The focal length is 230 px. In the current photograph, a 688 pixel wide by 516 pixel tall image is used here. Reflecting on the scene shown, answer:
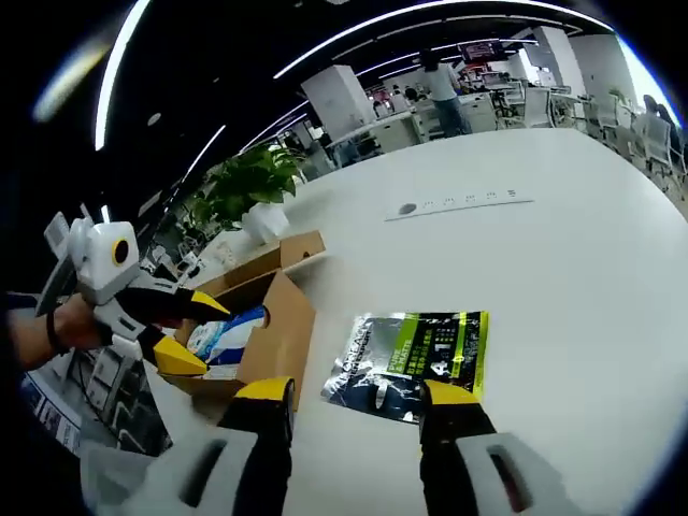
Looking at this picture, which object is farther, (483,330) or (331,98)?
(331,98)

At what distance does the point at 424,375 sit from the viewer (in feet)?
0.63

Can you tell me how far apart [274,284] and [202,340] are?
18.8cm

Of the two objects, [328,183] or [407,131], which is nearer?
[328,183]

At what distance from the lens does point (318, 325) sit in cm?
30.8

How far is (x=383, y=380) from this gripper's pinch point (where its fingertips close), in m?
0.09

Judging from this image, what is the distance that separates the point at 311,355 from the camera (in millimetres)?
273

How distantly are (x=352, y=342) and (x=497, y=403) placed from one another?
0.17 metres

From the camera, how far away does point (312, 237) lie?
1.215ft

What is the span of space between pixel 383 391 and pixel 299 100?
6.41 meters

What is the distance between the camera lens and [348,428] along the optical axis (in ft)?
0.60

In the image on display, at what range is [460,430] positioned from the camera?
0.06 metres

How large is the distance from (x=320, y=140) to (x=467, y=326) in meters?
5.88

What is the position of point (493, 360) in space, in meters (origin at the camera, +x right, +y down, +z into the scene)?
(0.124, 0.076, 0.167)

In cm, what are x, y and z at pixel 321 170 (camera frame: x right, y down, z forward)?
(-79.7, -248.7, 486.0)

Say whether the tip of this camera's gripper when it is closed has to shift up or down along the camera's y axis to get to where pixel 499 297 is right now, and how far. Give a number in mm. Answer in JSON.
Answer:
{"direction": "up", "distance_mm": 33}

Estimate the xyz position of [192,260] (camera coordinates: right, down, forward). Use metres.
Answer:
(-1.121, -0.110, 1.266)

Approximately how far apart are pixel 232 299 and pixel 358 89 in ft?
19.41

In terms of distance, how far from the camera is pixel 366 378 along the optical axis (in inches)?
8.48

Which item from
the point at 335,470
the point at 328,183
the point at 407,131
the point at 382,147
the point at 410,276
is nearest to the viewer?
the point at 335,470

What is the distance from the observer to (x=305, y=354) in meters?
0.27

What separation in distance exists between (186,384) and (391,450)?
0.31 metres

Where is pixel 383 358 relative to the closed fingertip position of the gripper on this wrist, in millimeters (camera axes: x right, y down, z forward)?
(17, 30, 97)

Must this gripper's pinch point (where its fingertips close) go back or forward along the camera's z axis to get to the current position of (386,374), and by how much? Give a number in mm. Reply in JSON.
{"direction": "forward", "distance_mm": 82}

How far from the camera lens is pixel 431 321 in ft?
0.76

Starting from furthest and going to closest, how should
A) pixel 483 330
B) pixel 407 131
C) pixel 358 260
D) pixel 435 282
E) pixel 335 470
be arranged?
pixel 407 131
pixel 358 260
pixel 435 282
pixel 483 330
pixel 335 470

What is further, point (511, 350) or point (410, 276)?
point (410, 276)
